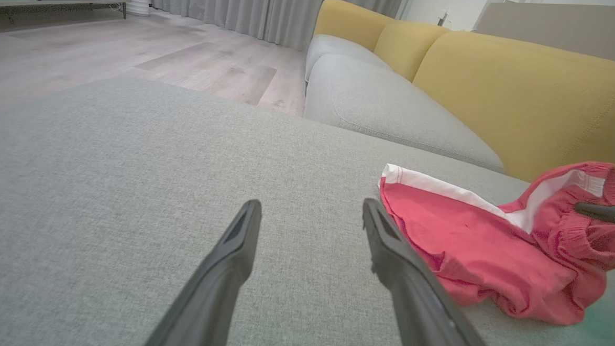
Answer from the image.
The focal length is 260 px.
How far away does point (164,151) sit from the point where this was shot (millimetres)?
265
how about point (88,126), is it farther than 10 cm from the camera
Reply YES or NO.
YES
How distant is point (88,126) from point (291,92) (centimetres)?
163.0
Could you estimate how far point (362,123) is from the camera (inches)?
25.6
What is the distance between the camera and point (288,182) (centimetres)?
27.1
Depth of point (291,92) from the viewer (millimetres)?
1819
